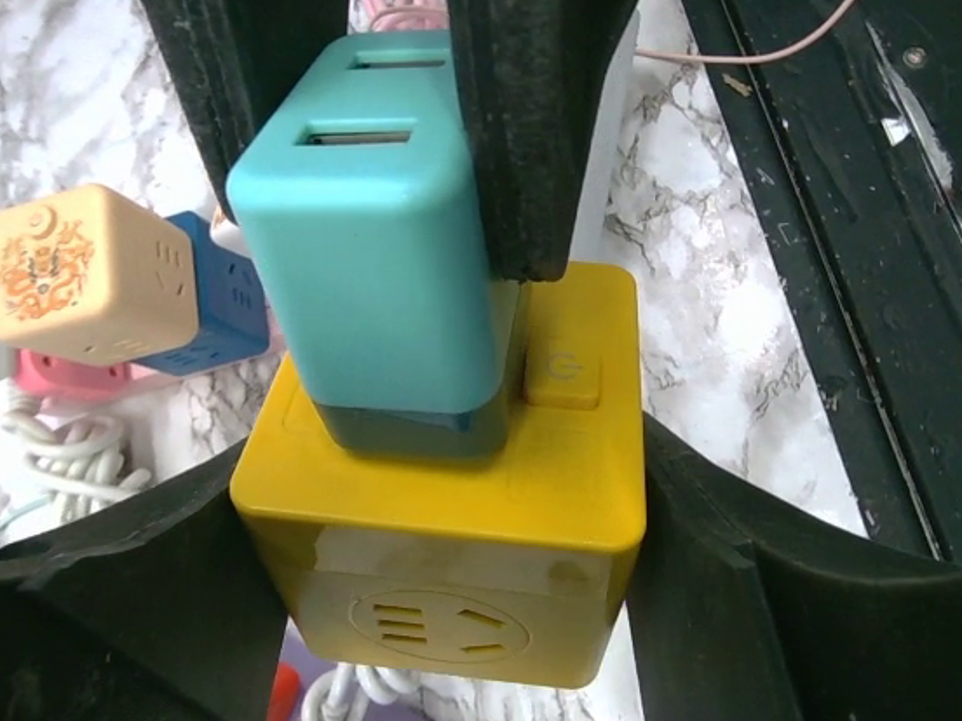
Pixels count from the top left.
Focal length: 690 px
Question: Which is the narrower of the two in the real world, the beige cube located at x=88, y=272 or the teal adapter?
1) the teal adapter 2) the beige cube
Answer: 1)

Question: What horizontal direction, left or right, takes the yellow cube located at x=487, y=568 to the beige cube located at x=88, y=272 in this picture?
1) right 2) left
Answer: 2)

Question: in the picture, is the teal adapter down or up relative to the yellow cube located at x=487, y=568?
1) down 2) up
Answer: 2)

Question: Considering only the image's vertical axis, to reach the yellow cube located at x=487, y=568, which way does the beige cube located at x=88, y=272 need to move?
1) up 2) down
Answer: 2)

Question: For the beige cube located at x=88, y=272 to end up at the teal adapter, does it shift right or left?
1) left 2) right
Answer: 2)

